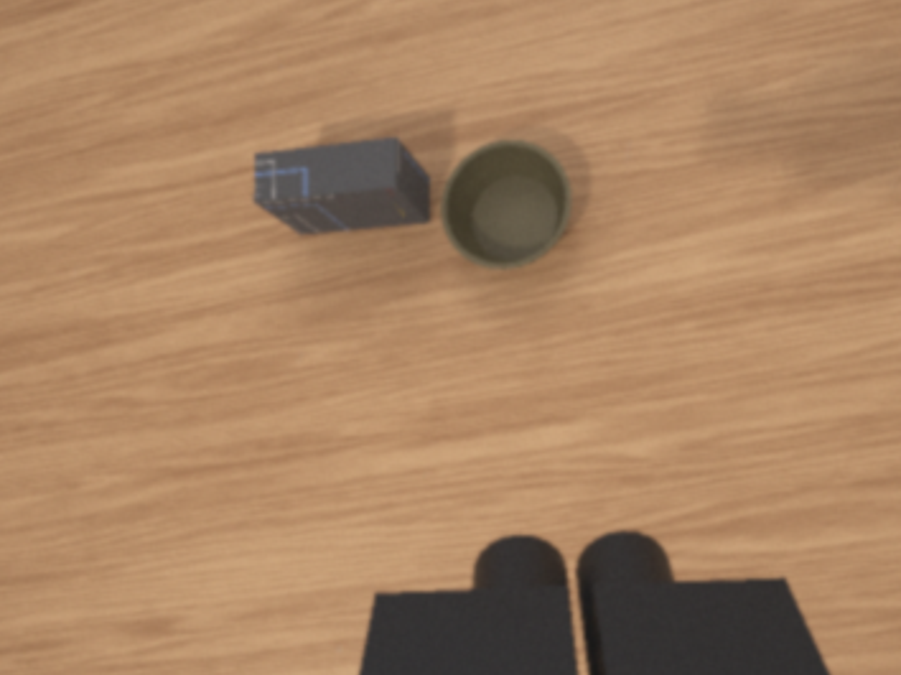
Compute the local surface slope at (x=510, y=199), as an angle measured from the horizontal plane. 0°
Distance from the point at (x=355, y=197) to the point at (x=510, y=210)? 6.3cm
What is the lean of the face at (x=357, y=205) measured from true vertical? 1°
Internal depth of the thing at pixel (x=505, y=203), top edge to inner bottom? 1.6cm
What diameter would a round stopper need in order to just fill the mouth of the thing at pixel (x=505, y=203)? 4.7cm
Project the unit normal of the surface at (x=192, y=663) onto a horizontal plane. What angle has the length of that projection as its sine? 0°
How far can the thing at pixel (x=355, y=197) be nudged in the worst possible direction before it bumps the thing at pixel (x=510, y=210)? 1.0cm
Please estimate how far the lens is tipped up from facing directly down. 20°
